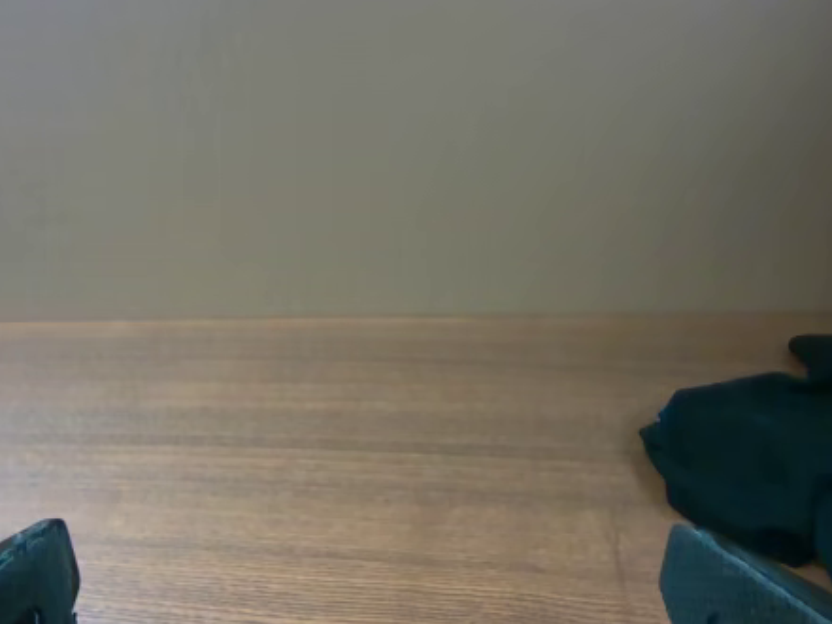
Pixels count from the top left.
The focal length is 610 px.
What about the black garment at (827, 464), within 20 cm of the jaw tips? No.
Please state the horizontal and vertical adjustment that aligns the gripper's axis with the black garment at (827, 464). Right by 25.4 cm; down by 14.5 cm.
